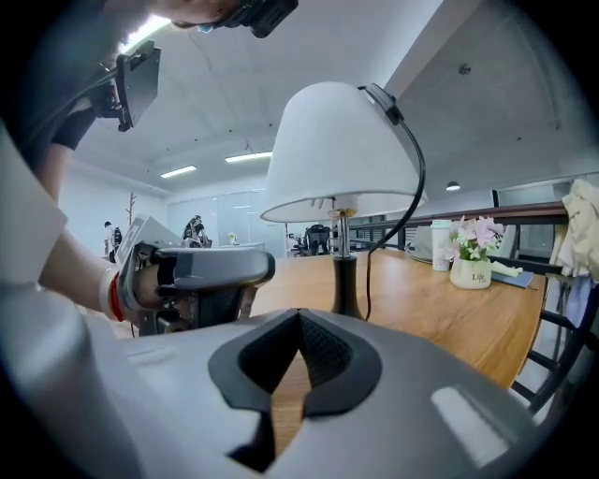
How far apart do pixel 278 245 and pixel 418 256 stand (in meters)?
3.246

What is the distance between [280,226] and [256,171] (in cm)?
177.1

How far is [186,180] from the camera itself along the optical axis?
3.570 metres

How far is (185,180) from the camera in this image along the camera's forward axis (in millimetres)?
3564

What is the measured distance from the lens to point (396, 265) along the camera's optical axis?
54.8 centimetres

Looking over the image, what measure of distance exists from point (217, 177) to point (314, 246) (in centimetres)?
351.7

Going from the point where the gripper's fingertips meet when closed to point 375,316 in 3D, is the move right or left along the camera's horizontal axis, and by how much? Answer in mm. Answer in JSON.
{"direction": "right", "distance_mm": 154}

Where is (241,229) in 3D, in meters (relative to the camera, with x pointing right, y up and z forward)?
(-1.573, 0.219, 3.560)

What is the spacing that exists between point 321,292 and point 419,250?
0.552 m

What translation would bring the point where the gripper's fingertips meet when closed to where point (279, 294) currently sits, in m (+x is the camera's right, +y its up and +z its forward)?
(-0.055, -0.110, 0.284)

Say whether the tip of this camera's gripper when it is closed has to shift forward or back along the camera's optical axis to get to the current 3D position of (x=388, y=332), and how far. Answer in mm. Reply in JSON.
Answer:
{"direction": "back", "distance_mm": 46}

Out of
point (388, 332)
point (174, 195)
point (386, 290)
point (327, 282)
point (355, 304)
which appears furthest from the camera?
point (174, 195)

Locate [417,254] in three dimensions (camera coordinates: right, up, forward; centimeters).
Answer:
(56.9, -7.8, 57.0)

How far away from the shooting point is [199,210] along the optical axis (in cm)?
352.6

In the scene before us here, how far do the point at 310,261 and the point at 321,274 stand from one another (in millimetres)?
263

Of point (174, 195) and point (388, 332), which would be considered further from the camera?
point (174, 195)

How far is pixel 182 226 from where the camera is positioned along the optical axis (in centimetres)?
344.0

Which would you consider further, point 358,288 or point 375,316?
point 358,288

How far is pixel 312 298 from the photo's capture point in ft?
1.139

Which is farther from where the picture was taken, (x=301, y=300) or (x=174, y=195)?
(x=174, y=195)

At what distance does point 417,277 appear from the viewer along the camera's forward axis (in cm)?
38.1

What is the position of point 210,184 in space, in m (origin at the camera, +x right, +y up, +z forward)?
(-2.691, 1.584, 3.644)

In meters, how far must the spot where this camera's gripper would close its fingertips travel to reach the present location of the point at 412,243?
0.803

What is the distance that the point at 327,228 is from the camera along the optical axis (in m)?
2.855

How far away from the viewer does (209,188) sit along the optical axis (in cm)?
363.2

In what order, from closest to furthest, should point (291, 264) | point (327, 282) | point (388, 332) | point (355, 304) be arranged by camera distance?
point (388, 332), point (355, 304), point (327, 282), point (291, 264)

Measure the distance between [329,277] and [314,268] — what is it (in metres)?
0.162
